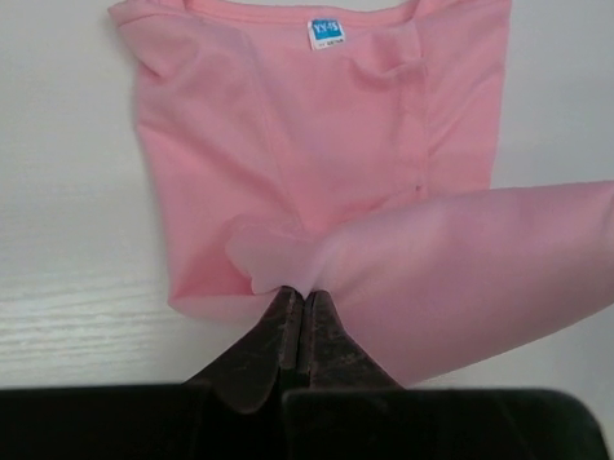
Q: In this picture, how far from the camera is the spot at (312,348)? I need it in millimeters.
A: 96 mm.
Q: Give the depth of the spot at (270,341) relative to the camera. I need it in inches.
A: 4.0 in, roughly.
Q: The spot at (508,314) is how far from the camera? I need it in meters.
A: It's roughly 0.179 m from the lens.
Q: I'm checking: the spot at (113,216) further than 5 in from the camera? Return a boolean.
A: True
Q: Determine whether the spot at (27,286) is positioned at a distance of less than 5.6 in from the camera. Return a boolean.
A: False
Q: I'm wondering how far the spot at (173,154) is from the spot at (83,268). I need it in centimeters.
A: It's about 8.1 cm.
